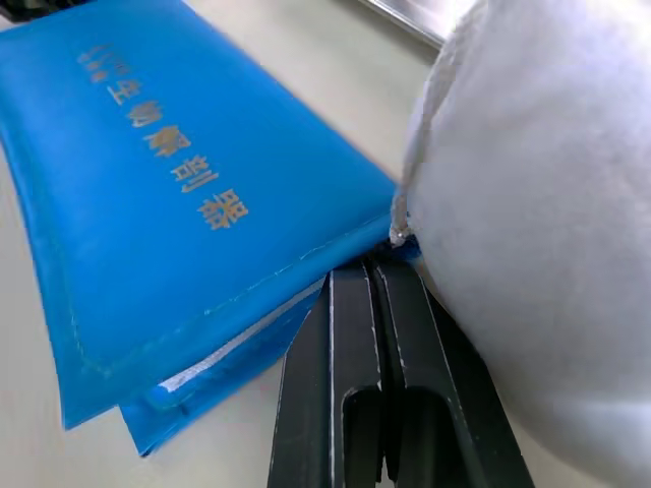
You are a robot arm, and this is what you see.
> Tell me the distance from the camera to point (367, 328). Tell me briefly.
The image puts point (367, 328) at a depth of 6.4 centimeters.
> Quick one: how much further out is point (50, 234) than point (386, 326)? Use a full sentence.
The front-to-back separation from point (386, 326) back to point (50, 234) is 3.5 centimeters.
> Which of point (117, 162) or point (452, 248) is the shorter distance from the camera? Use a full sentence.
Looking at point (117, 162) and point (452, 248), what sits nearer the lens is point (452, 248).
